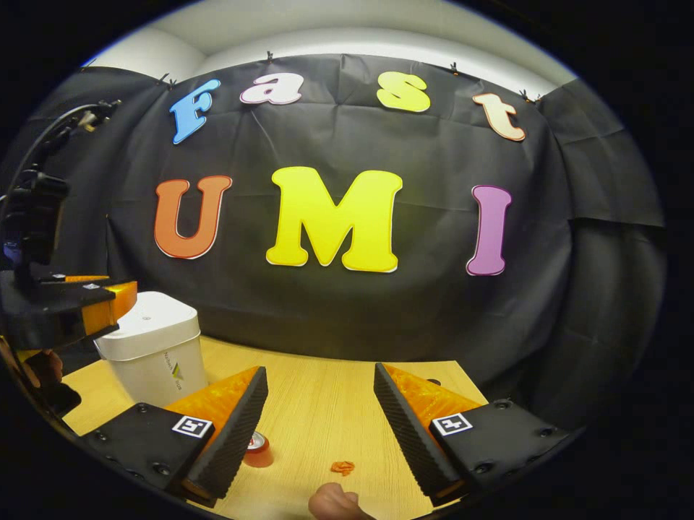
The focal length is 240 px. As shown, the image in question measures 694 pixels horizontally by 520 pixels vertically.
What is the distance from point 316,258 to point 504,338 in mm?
737

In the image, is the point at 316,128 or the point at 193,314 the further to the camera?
the point at 316,128

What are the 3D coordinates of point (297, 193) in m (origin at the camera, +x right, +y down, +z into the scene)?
(-0.138, -0.216, 0.628)

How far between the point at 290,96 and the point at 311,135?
25.9cm

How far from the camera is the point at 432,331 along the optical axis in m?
0.669

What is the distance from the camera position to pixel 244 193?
0.624 meters

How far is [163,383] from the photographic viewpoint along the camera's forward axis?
0.239 metres

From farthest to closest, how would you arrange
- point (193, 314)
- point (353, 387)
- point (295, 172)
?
point (295, 172) → point (353, 387) → point (193, 314)

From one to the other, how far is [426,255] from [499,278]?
28.5 centimetres

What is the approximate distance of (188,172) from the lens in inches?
24.19

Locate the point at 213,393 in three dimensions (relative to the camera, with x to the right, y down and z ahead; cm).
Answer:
(-7.0, 8.3, 9.0)

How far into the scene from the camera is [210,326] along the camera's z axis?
0.652m

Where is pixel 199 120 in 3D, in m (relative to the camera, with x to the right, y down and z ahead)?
(-0.556, -0.646, 0.614)

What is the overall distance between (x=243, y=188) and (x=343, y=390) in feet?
2.366

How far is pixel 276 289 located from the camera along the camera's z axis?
0.640 metres

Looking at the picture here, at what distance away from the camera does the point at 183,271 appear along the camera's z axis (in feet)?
2.071

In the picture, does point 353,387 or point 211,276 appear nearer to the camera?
point 353,387

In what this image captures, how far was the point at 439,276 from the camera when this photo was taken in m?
0.638

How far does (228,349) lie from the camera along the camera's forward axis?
2.087 ft

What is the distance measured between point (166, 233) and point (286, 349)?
619 mm

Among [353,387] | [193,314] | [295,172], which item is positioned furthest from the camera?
[295,172]

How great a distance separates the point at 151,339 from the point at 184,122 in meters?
0.953

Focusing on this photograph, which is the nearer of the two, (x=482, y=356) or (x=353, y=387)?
(x=353, y=387)
